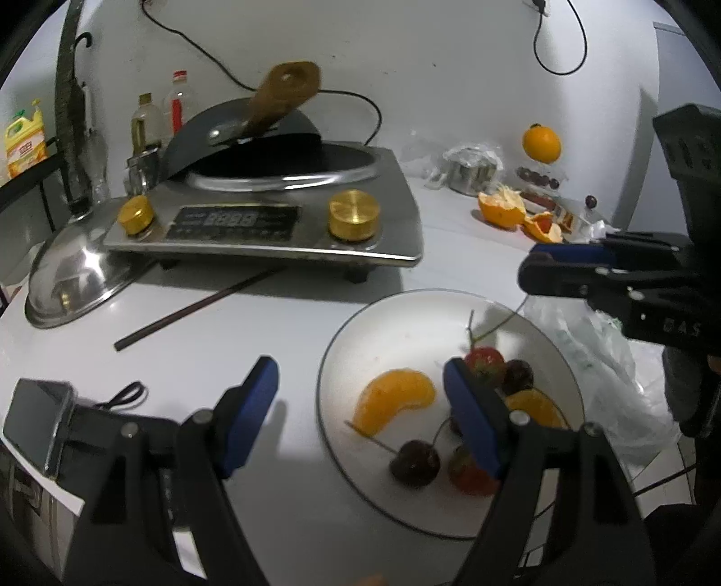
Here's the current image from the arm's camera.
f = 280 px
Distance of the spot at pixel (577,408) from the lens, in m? Approx. 0.134 metres.
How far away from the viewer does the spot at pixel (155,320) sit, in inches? Approx. 8.3 inches.
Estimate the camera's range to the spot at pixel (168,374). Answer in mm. Approx. 170 millimetres.
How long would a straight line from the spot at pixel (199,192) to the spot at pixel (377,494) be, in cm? Approx. 30.5 centimetres.
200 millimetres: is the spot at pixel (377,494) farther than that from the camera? No.
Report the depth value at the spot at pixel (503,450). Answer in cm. Approx. 6.2 centimetres.
